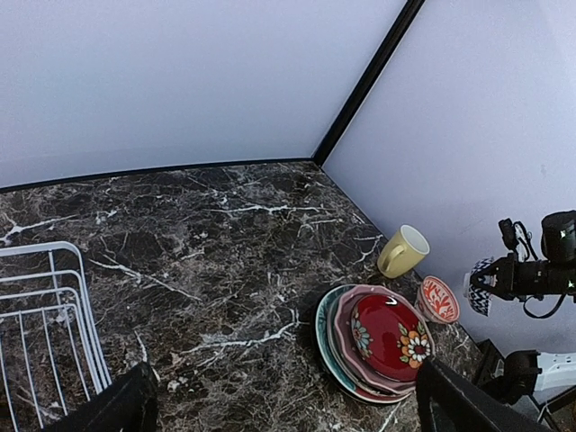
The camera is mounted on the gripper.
Q: Moving the dish rack @ (52, 364) the greatest distance sideways to touch a side border, which border, left or right, would it touch?
A: right
B: left
A: A
Q: Suppose the dish rack @ (52, 364) gets nudged to the right in the picture; would it end up more centred?
A: yes
B: no
A: A
